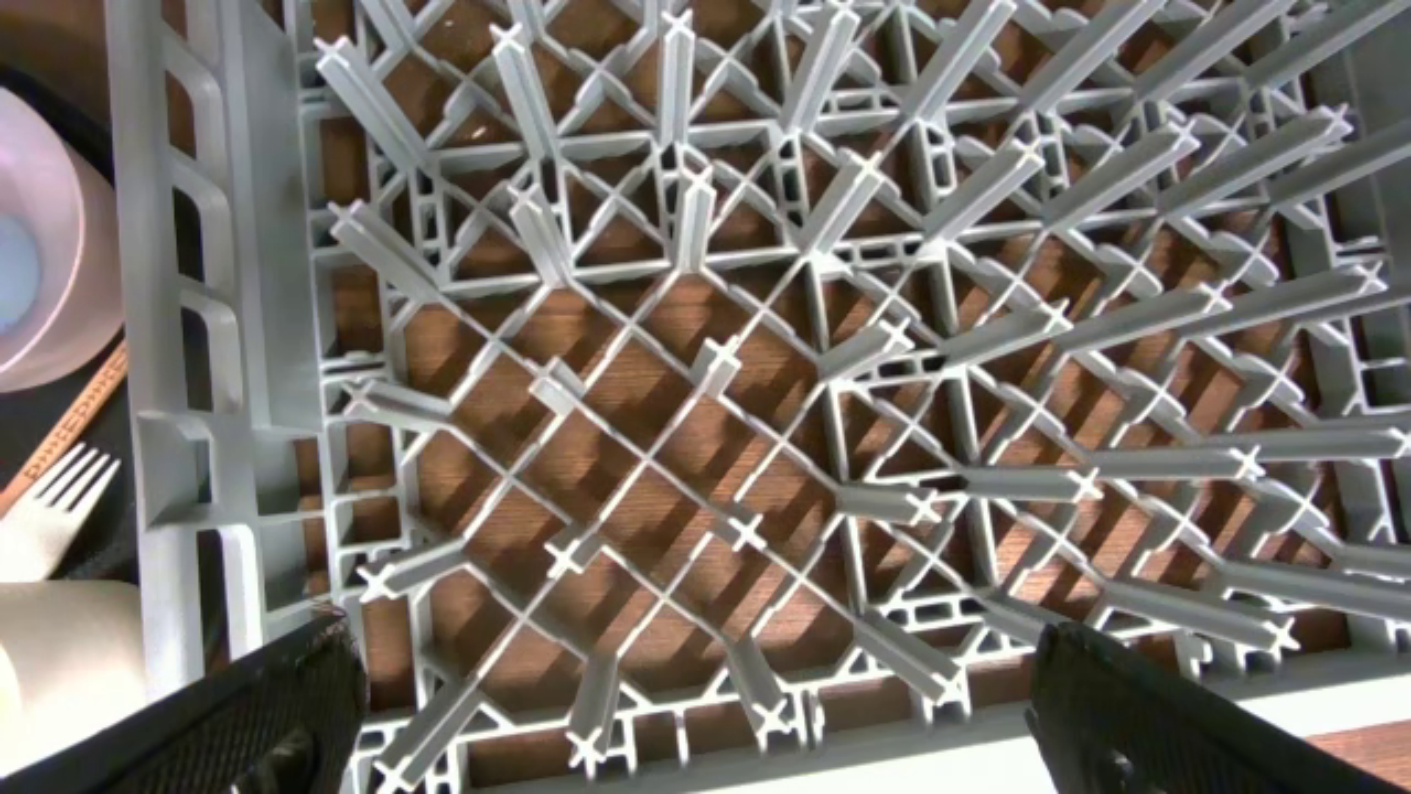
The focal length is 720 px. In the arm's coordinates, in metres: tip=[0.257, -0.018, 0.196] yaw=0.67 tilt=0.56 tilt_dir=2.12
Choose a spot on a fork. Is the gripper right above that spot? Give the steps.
Fork: at (47, 517)
Where the gripper would land: (665, 540)
Gap right in the image ≈ -0.239 m
Gap up in the image ≈ 0.009 m
Image right, in the arm's axes = (cos(yaw), sin(yaw)) = (cos(0.67), sin(0.67)) = (0.784, 0.621)
Image up, in the arm's axes = (-sin(yaw), cos(yaw)) = (-0.621, 0.784)
Move = gap right · image right + gap up · image up = -0.239 · (0.784, 0.621) + 0.009 · (-0.621, 0.784) = (-0.193, -0.141) m
New position = tip + move = (0.257, -0.018) + (-0.193, -0.141) = (0.064, -0.159) m
Length of the move = √((-0.193)² + (-0.141)²) = 0.239 m
Lined up (within 0.02 m)? 0.239 ≥ 0.02, so no
